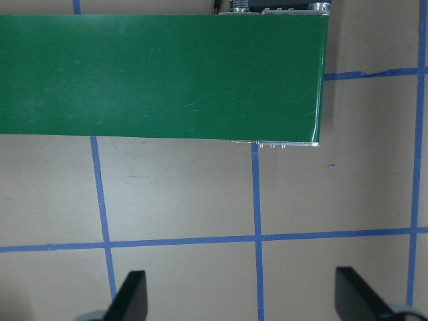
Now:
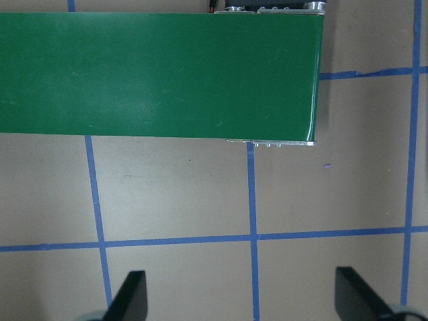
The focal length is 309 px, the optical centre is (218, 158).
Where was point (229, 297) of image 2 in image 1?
[233, 297]
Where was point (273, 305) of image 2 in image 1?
[278, 306]
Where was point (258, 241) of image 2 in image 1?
[263, 241]
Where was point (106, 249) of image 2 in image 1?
[111, 249]
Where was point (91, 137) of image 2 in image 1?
[97, 138]
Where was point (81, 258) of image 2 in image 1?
[87, 258]
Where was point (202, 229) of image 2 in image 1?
[206, 230]
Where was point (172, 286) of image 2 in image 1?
[177, 286]
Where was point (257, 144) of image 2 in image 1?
[261, 144]
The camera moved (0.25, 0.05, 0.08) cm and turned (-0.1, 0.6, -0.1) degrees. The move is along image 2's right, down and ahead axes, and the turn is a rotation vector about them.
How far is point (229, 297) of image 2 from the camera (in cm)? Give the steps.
Match in image 1: (233, 297)
Lens distortion: small
Without the rotation = (233, 297) rotated by (0.1, -0.6, 0.1) degrees = (230, 296)
Parallax in x = 230 - 229 = 1 px, too small to triangulate
Estimated depth ≈ 51.5 cm
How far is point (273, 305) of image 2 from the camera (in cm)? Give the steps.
Match in image 1: (278, 306)
Lens distortion: small
Without the rotation = (278, 306) rotated by (0.1, -0.6, 0.1) degrees = (274, 305)
Parallax in x = 274 - 273 = 1 px, too small to triangulate
Estimated depth ≈ 51.6 cm
